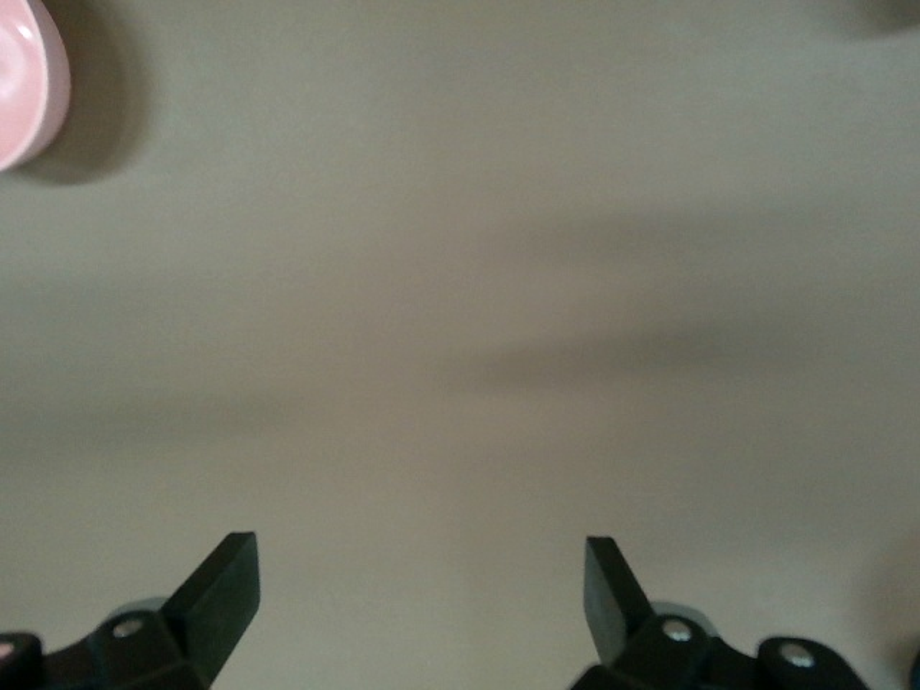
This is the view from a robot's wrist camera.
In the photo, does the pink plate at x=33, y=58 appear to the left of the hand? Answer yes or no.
yes
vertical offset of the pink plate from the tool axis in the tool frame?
8.4 inches up
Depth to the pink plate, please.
13.3 inches
